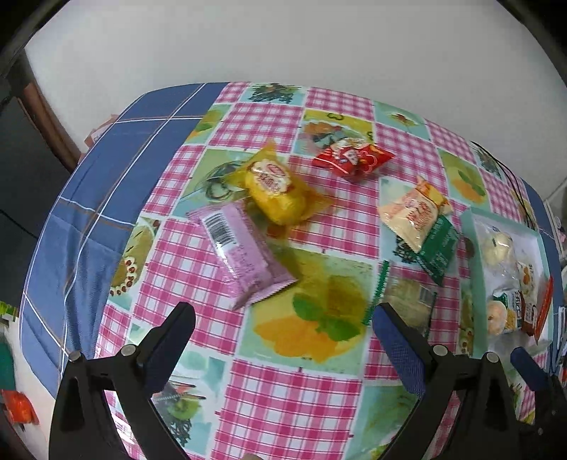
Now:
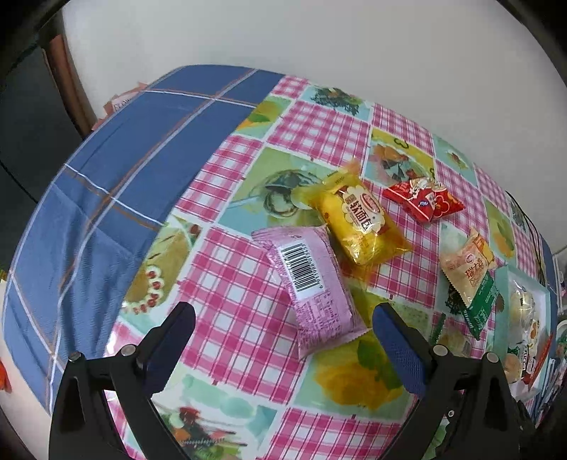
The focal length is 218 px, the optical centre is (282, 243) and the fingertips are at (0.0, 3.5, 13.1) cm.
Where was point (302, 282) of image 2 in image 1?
[219, 241]
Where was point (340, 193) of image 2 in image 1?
[249, 168]
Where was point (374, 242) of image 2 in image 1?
[284, 202]
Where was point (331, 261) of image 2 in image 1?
[244, 222]
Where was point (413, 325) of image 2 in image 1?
[354, 277]
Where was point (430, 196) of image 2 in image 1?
[348, 153]
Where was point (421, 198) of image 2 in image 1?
[341, 157]
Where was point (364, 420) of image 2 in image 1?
[313, 373]
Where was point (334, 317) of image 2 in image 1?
[249, 266]
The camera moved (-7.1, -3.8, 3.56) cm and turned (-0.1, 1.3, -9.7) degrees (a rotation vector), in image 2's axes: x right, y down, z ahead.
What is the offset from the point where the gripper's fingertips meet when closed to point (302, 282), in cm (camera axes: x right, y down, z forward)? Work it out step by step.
Same point in image 1: (219, 241)
Lens distortion: small
Corrected for the turn = (219, 241) rotated by (0.1, -1.3, 9.7) degrees = (215, 230)
Shift in x = 215 − 302 = -87 px
Pixels from centre = 215 − 282 = -67 px
Depth = (focal length × move right − pixels from centre × move ahead) / shift = (218 × (-7.1) − (-67) × 3.56) / (-87) = (-1547.8 − (-238.52)) / (-87) = -1309.28 / (-87) = 15.0 cm
Right of the camera = (x − centre x) × depth / focal length = (302 − 282) × 15.0 / 218 = 1.4 cm
Down from the camera = (y − centre y) × depth / focal length = (282 − 243) × 15.0 / 218 = 2.7 cm
Offset = (right, down, depth) − fingertips = (1.4, 2.7, 15.0) − (0.0, 3.5, 13.1) = (1.4, -0.8, 1.9) cm
Is that point where the fingertips would close? no
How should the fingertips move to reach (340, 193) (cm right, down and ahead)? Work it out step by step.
Same point in image 1: (249, 168)
Lens distortion: small
Corrected for the turn = (249, 168) rotated by (0.1, -1.3, 9.7) degrees = (257, 162)
Shift in x = 257 − 340 = -83 px
Pixels from centre = 257 − 282 = -25 px
Depth = (focal length × move right − pixels from centre × move ahead) / shift = (218 × (-7.1) − (-25) × 3.56) / (-83) = (-1547.8 − (-89)) / (-83) = -1458.8 / (-83) = 17.6 cm
Right of the camera ≈ 4.9 cm
Down from the camera ≈ -4.2 cm
Offset = (right, down, depth) − fingertips = (4.9, -4.2, 17.6) − (0.0, 3.5, 13.1) = (4.9, -7.7, 4.5) cm
Is that point where the fingertips would close? no
